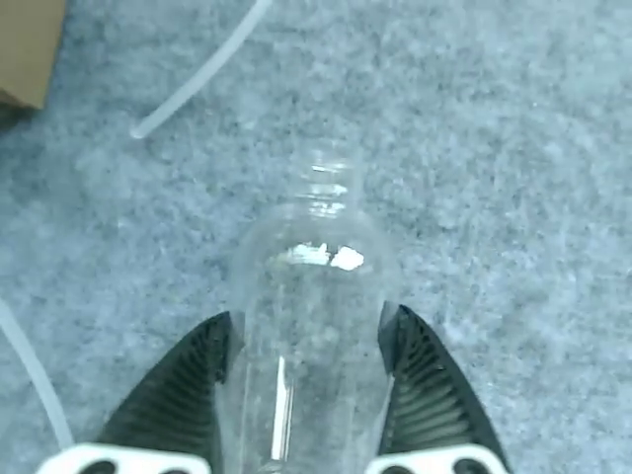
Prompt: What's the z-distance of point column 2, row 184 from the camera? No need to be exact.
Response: 0.14 m

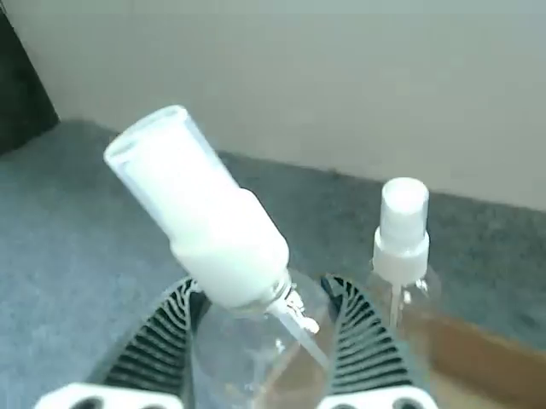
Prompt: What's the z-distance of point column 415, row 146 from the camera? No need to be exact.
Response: 0.36 m

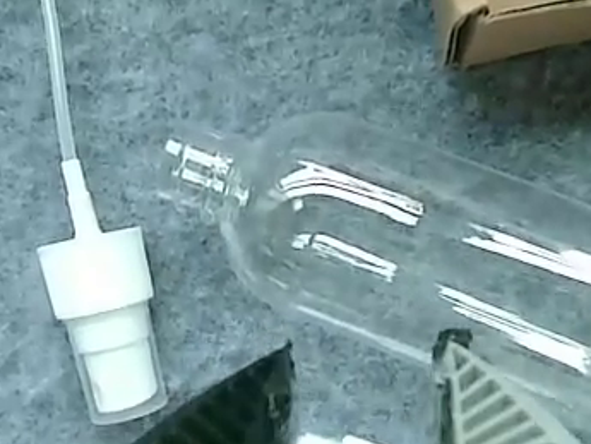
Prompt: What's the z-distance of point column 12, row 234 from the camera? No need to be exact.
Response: 0.19 m

